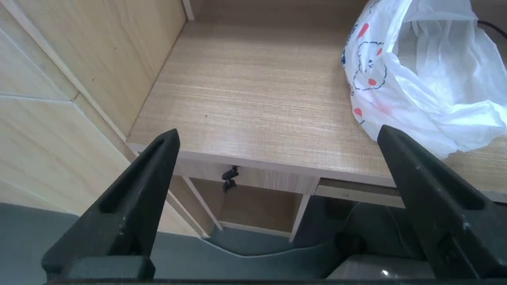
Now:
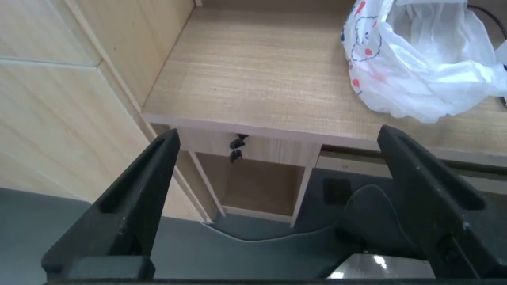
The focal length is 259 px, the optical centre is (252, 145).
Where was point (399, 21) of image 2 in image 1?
[404, 39]
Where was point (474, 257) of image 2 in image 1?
on the gripper
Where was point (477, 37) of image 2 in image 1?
[489, 60]
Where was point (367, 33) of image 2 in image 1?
[370, 61]
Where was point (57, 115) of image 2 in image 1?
[37, 143]
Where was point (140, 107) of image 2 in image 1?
[125, 136]
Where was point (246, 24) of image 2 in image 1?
[241, 42]
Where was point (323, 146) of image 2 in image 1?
[322, 178]
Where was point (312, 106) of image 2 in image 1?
[310, 136]
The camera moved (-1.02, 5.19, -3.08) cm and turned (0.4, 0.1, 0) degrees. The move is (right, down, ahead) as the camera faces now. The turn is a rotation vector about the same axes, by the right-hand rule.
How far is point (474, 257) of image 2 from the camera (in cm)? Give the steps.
In image 1: it moves with the camera, so can't triangulate
Estimated depth ≈ 7.1 cm
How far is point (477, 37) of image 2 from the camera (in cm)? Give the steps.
In image 1: (489, 60)
Lens distortion: small
Without the rotation = (489, 60) rotated by (-0.4, -0.1, 0) degrees = (488, 62)
Disparity in y = 62 - 37 = 25 px
Pixels from centre = 62 - 145 = -83 px
Depth = (focal length * move down - pixels from centre * move ahead) / disparity = (259 * 5.19 - (-83) * (-3.08)) / 25 = (1344.21 - 255.64) / 25 = 1088.57 / 25 = 43.5 cm
